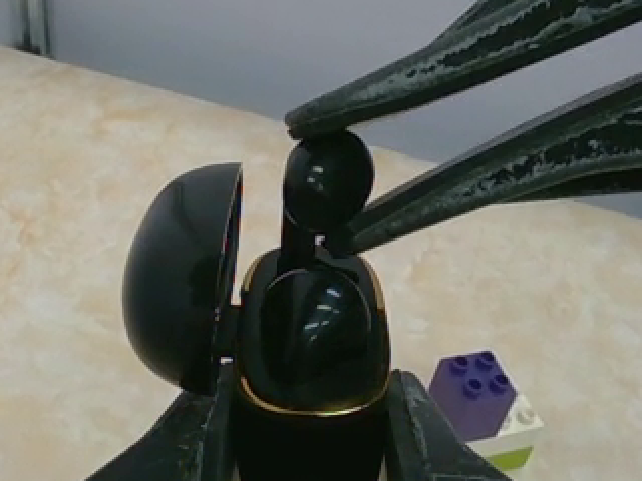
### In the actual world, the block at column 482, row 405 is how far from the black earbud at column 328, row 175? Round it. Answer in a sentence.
The Euclidean distance from the block at column 482, row 405 to the black earbud at column 328, row 175 measures 35cm.

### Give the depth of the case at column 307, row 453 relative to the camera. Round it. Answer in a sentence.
In this image, the depth of the case at column 307, row 453 is roughly 12cm.

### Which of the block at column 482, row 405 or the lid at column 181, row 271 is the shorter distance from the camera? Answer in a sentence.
Between the block at column 482, row 405 and the lid at column 181, row 271, the one closer to the camera is the lid.

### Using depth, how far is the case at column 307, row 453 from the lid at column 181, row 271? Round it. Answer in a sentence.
Going straight from the case at column 307, row 453 to the lid at column 181, row 271 covers 3cm.

